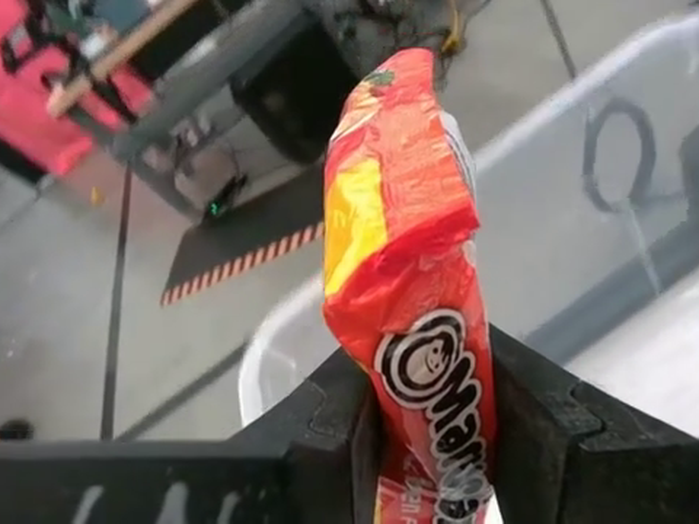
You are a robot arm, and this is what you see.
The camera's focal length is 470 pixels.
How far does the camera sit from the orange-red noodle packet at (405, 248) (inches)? 2.5 inches
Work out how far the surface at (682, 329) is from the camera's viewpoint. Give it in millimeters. 249 millimeters
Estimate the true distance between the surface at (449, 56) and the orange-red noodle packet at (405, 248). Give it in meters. 2.326 meters
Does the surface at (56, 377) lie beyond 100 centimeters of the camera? yes
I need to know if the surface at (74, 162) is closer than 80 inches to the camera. no
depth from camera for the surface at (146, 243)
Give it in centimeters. 274.1 centimeters
